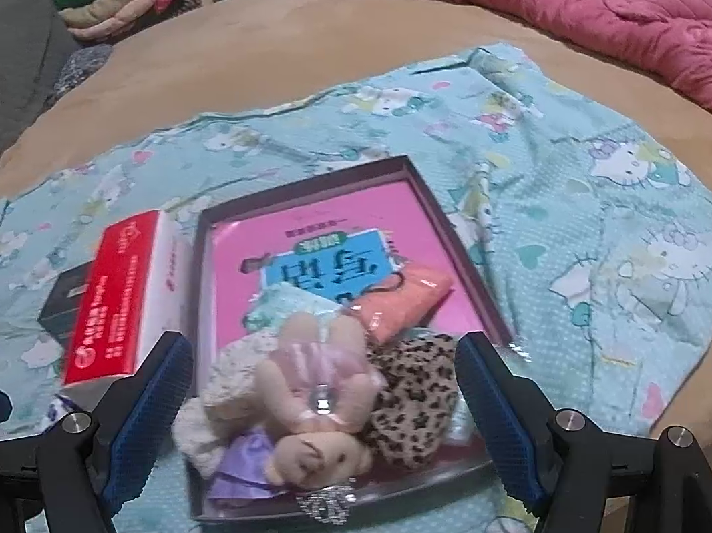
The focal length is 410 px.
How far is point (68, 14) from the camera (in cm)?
149.6
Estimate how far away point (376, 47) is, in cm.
73.9
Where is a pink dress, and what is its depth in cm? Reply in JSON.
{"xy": [316, 391], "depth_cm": 21.2}
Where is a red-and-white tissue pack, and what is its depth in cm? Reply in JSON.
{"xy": [122, 305], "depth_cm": 27.6}
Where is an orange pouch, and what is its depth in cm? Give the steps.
Pixel: (409, 298)
Edge pixels: (386, 278), (419, 324)
Span in pixels = √((419 - 386)² + (324 - 278)²) = 57 px
Real span ≈ 4.2 cm
Depth = focal length × real span / span in pixels = 410 × 4.2 / 57 = 30.2 cm
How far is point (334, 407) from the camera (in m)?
0.209
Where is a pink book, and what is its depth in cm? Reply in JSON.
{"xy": [269, 258], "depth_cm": 39.0}
